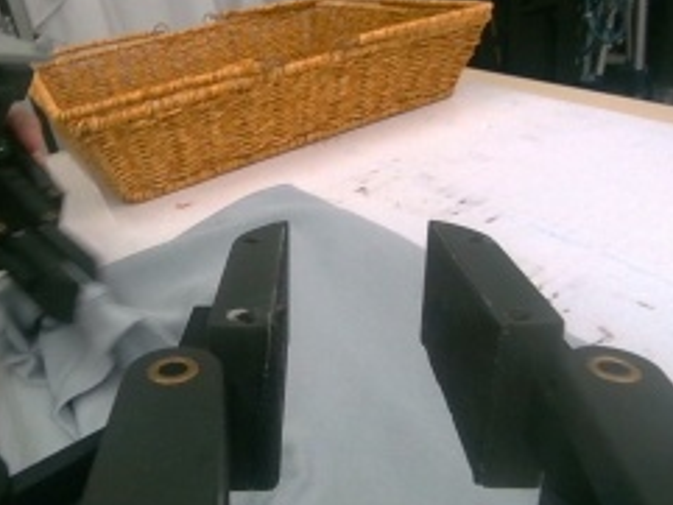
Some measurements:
Prompt: Need depth of pixel [534, 73] from the camera. In centimeters, please.
Response: 207.8 cm from the camera.

Prompt: Could you estimate how far pixel [501, 99] is from the camera, in centimeters?
Response: Roughly 59.5 cm.

Prompt: Please tell me the depth of pixel [626, 238] as seen from the camera. In centimeters, please.
Response: 35.0 cm from the camera.

Prompt: I need to know which is nearer the camera, pixel [392, 458] or pixel [498, 210].
Response: Closer: pixel [392, 458]

Prompt: Kindly provide the distance between pixel [23, 54] and pixel [498, 210]. In centimeters, please.
Response: Roughly 28.6 cm in a straight line.

Prompt: How distant is pixel [534, 73] from pixel [501, 99], in centimeters?
Response: They're about 163.4 cm apart.

Prompt: Please estimate how far pixel [626, 238] lies from pixel [392, 458]. In centimeters, please.
Response: That's roughly 21.0 cm.

Prompt: Check whether the distance from the camera to pixel [23, 54] is below 17 cm. Write 1 for yes and 0 for no.
Response: 0

